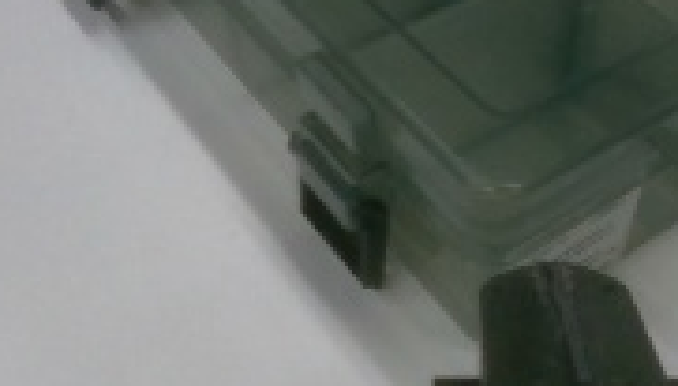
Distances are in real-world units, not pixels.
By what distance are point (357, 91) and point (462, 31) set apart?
0.030 metres

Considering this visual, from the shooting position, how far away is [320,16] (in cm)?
16.0

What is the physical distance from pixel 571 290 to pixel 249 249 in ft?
0.327

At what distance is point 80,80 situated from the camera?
229 mm

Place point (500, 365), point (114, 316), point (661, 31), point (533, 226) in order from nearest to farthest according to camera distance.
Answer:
point (500, 365), point (533, 226), point (661, 31), point (114, 316)

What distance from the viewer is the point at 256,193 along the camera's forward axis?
0.198 meters

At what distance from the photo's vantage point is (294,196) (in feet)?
0.643

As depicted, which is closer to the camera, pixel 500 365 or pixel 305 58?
pixel 500 365

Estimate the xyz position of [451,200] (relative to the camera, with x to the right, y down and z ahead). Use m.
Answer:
(0.019, 0.001, 0.136)

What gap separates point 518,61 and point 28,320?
0.118 meters

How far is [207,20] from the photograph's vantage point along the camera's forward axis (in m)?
0.211

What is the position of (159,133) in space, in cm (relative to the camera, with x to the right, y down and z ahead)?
(-4.3, -1.4, 21.3)

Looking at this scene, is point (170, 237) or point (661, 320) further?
point (170, 237)

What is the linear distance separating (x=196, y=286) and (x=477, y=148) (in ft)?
0.248

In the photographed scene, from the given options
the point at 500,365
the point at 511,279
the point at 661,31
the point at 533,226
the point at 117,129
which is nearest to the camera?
the point at 500,365

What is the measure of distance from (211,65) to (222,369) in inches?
3.59

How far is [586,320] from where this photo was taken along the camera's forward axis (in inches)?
3.53

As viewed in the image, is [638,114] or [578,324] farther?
[638,114]

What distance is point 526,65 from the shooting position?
0.182 m

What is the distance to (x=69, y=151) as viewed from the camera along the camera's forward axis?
21.2 cm

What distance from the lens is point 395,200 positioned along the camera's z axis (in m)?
0.156

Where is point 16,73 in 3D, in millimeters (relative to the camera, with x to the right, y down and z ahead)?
(-82, -30, 233)
